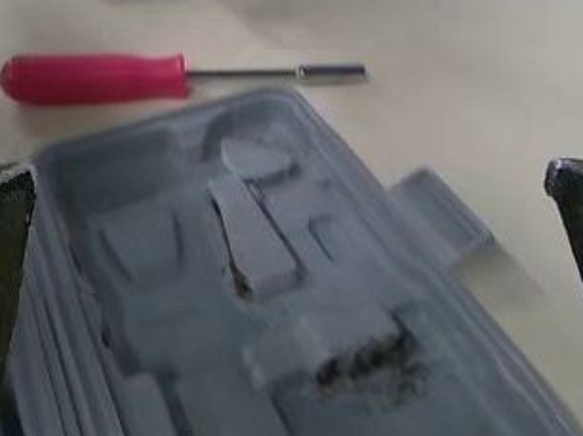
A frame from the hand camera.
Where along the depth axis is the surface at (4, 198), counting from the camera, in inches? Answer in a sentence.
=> The surface at (4, 198) has a depth from the camera of 3.4 in.
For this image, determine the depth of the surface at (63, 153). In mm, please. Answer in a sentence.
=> The z-distance from the camera to the surface at (63, 153) is 295 mm.
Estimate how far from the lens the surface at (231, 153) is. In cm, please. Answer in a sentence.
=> Along the camera's viewing axis, the surface at (231, 153) is 31.3 cm out.
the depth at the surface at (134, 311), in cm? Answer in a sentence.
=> Looking through the camera, the surface at (134, 311) is about 25.7 cm away.
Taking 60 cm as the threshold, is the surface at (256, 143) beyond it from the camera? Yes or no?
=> No.
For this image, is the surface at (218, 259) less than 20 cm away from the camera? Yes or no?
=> No.
